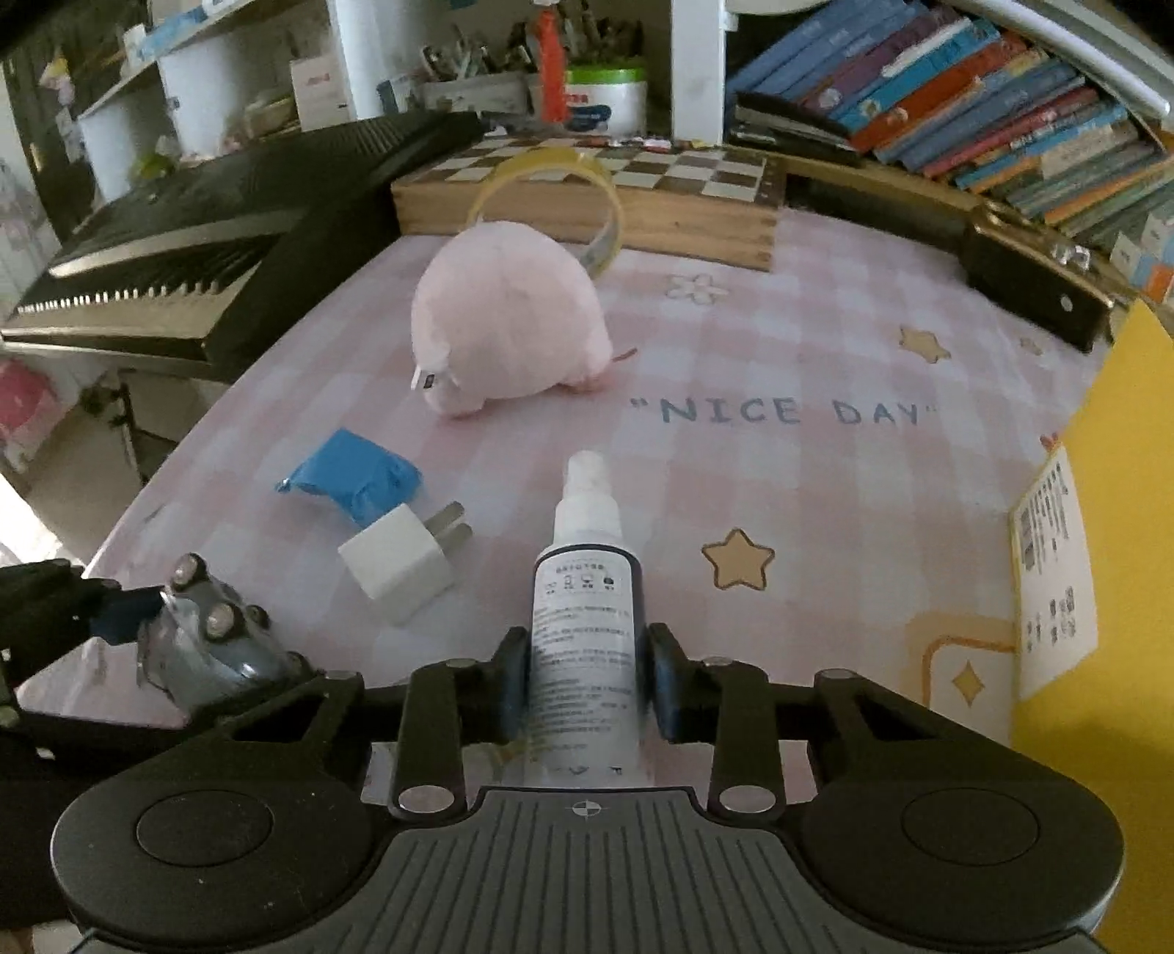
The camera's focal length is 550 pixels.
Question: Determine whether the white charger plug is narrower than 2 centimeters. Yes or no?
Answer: No.

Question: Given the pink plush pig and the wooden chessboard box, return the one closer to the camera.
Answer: The pink plush pig.

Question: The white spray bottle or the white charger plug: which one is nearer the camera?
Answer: The white spray bottle.

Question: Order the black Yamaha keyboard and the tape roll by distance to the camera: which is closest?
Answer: The tape roll.

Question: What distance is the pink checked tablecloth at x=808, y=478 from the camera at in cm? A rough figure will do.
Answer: 21 centimeters.

